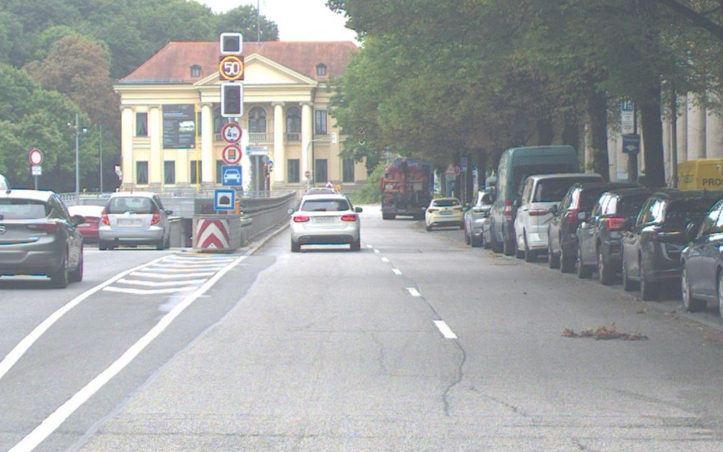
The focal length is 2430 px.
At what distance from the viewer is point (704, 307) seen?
29698mm

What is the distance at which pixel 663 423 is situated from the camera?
15694 mm

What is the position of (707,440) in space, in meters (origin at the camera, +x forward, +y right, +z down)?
(14.66, 2.09, 1.29)

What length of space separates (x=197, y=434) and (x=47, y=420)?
1.26 meters

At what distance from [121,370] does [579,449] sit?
241 inches

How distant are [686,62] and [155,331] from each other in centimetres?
2916

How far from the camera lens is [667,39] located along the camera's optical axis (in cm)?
5064

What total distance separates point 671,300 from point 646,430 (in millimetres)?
16057

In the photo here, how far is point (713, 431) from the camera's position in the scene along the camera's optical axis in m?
15.3

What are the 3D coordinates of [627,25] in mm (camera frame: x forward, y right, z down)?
(49857, 5478, -4106)

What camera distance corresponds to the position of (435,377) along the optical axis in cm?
1943

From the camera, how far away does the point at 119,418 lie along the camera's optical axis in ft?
50.7

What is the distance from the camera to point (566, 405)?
16.9 metres

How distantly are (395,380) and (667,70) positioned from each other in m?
32.9

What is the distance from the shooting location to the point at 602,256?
136ft

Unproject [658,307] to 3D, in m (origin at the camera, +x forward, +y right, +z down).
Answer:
(29.49, 3.61, 0.99)

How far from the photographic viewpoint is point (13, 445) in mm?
13959
